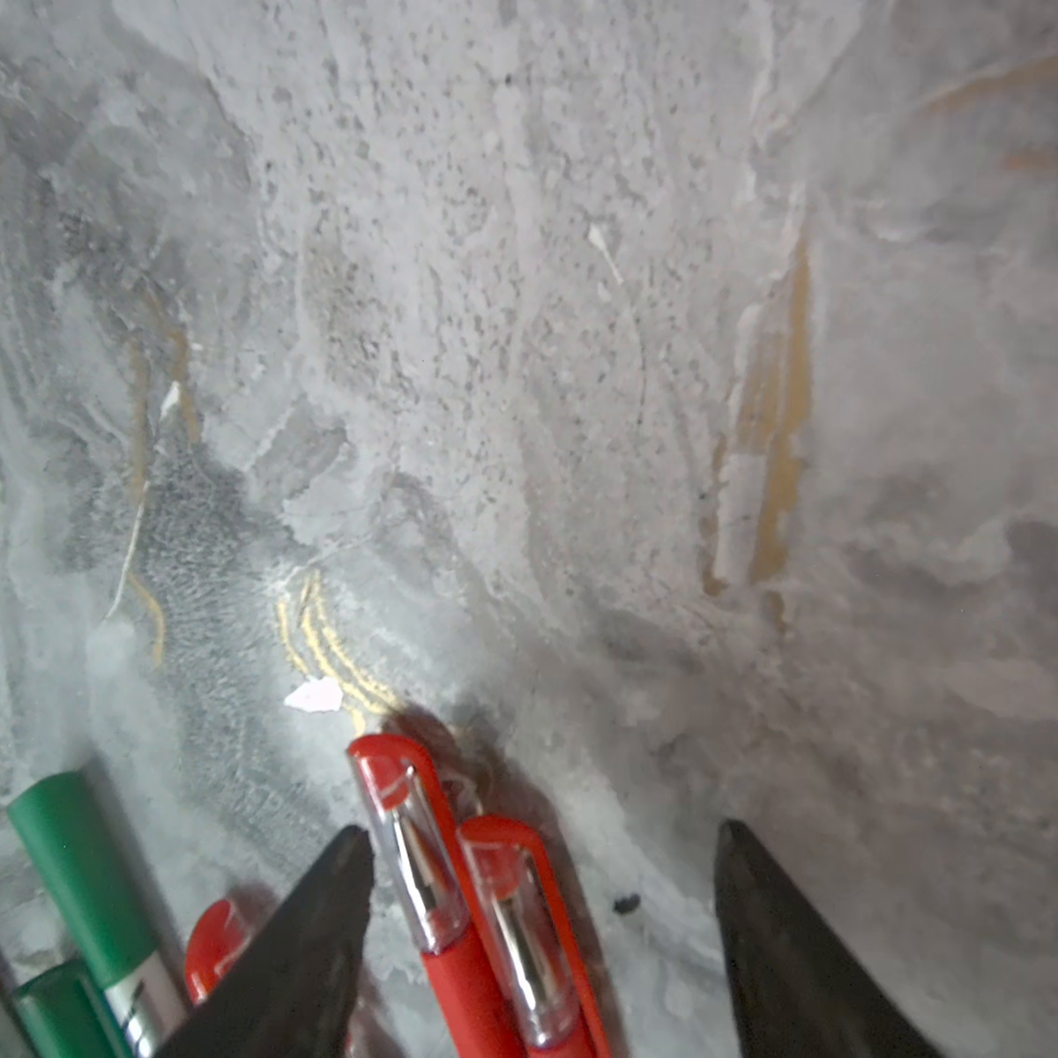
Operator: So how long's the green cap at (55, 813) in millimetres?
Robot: 42
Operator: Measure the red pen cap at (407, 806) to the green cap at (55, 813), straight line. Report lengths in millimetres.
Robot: 82
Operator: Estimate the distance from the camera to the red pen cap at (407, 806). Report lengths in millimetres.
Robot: 104
